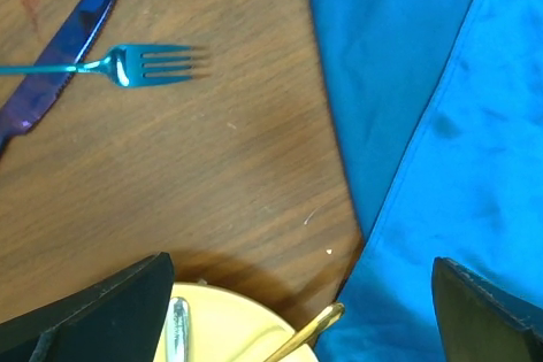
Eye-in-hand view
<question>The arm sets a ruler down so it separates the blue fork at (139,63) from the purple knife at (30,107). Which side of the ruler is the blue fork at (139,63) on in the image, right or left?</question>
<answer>Right</answer>
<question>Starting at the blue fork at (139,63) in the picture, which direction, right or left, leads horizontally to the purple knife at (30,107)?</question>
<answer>Left</answer>
